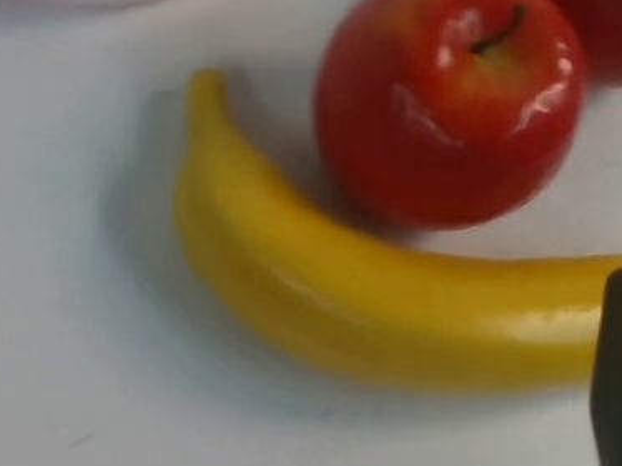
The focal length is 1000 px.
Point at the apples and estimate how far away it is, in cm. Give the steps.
Location: (449, 94)
Opposite edges: (333, 37), (565, 153)
Apparent size = sqrt((565 - 333)**2 + (153 - 37)**2) = 259 px
Real size ~ 7.4 cm
Distance from the camera = focal length * real size / apparent size = 1000 * 7.4 / 259 = 28.6 cm
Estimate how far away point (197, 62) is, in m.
0.336
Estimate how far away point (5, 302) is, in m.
0.282
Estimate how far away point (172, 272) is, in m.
0.297
